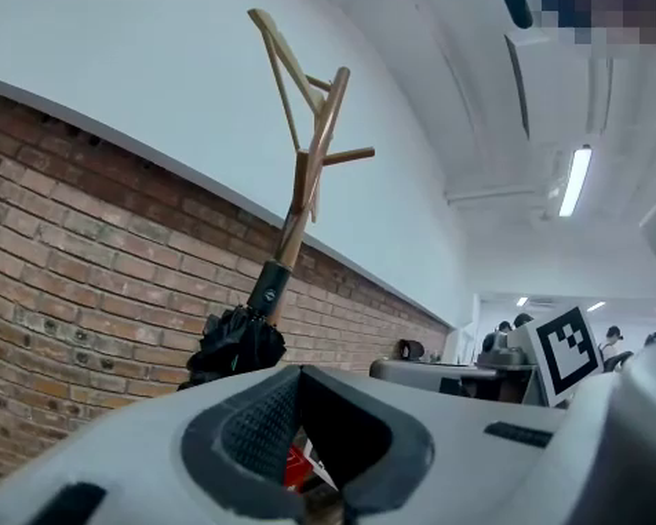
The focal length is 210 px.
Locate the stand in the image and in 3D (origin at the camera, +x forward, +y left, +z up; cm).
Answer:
(301, 189), at (26.6, 3.4, 9.7)

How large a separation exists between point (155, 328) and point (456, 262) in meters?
3.168

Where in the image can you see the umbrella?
[236, 342]

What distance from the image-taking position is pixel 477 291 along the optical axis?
3338mm

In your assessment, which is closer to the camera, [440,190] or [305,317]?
[305,317]

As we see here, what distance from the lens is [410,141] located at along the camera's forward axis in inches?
59.72

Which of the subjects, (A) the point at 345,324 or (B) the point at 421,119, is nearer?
(A) the point at 345,324

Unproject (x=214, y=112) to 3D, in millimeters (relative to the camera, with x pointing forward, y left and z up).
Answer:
(463, 310, 435)

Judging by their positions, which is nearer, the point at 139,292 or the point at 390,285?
the point at 139,292

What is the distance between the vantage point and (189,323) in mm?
541

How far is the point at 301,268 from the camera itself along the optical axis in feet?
2.883

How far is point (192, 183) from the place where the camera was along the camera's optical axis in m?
0.543

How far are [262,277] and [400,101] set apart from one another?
1948 millimetres

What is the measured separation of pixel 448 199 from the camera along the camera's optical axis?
229.2 cm

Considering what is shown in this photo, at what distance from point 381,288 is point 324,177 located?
0.866 m

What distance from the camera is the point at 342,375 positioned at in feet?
0.319

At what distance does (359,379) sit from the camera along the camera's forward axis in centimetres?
9.5

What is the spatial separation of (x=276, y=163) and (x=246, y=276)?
399mm

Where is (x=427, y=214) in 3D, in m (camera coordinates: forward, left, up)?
(1.716, -0.862, 0.411)
